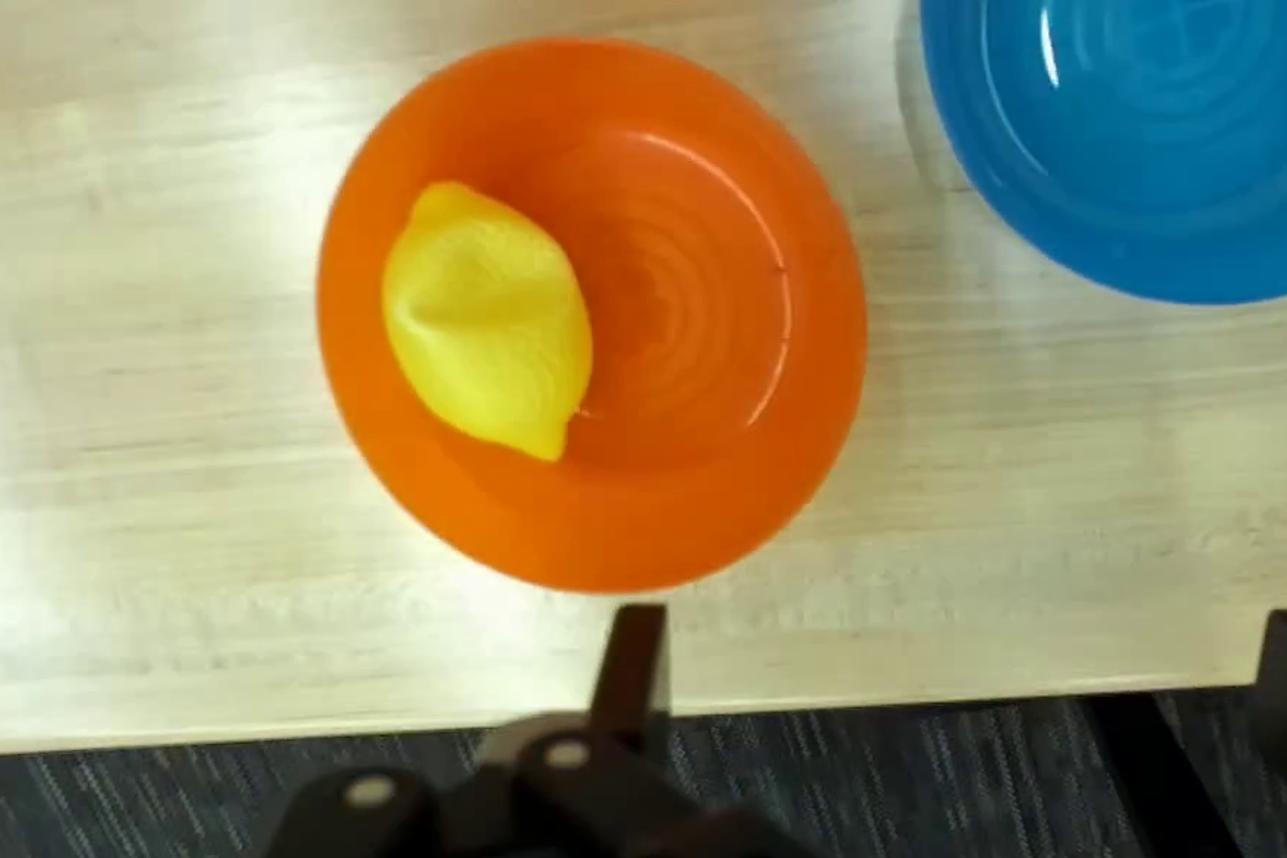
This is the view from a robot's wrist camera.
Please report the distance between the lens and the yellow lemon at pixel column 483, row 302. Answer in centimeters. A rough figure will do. Depth: 23 centimeters.
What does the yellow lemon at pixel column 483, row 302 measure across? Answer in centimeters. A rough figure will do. I'd say 5 centimeters.
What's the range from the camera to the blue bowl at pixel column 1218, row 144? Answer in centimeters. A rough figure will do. It's about 26 centimeters away.
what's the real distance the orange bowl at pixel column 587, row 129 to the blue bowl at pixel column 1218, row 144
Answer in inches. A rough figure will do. Roughly 6 inches.
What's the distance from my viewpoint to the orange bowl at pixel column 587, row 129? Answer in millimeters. 249 millimeters or so.
